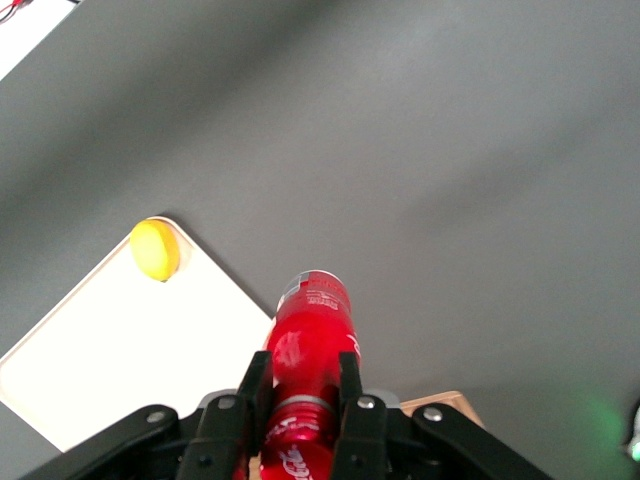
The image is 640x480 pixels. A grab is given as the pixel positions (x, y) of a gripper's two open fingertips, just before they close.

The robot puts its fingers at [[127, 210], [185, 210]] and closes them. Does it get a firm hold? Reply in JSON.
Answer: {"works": false, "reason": "slips"}

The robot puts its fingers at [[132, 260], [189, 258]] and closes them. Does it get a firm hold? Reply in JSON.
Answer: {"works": true}

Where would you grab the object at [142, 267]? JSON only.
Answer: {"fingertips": [[131, 257], [187, 238]]}

